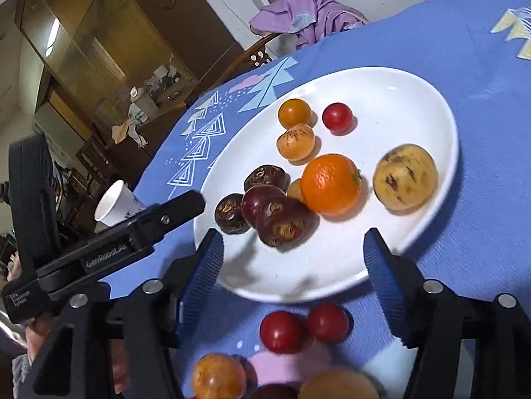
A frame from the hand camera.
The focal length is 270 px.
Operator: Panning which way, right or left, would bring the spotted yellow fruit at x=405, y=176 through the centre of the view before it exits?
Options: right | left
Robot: right
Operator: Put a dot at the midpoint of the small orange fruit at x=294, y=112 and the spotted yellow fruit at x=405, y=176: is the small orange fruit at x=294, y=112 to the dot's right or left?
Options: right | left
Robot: left
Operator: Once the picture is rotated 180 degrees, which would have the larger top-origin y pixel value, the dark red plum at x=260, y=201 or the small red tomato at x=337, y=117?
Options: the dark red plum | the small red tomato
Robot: the small red tomato
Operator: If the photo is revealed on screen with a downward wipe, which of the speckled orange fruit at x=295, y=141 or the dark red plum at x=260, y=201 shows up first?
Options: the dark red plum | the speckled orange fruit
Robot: the speckled orange fruit
